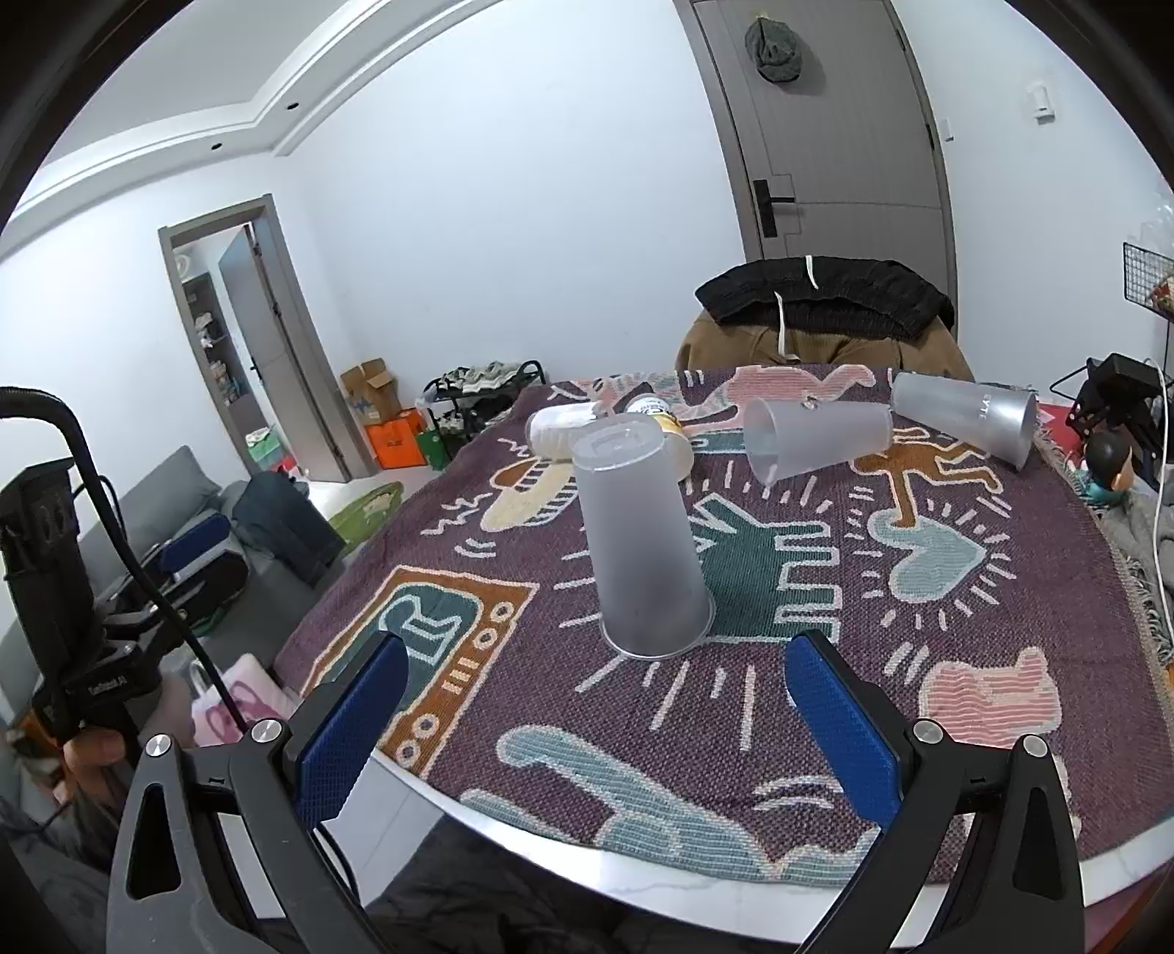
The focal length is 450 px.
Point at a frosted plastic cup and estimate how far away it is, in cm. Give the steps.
Pixel: (654, 597)
Edge pixels: (589, 551), (688, 523)
Apparent size = sqrt((688 - 589)^2 + (551 - 523)^2) = 103 px
Actual size ≈ 6.2 cm
Distance from the camera = focal length * actual size / apparent size = 450 * 6.2 / 103 = 27.1 cm
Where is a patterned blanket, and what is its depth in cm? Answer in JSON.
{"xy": [968, 584], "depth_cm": 25.2}
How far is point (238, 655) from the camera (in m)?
1.124
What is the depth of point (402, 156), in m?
1.607
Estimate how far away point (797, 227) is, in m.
1.364
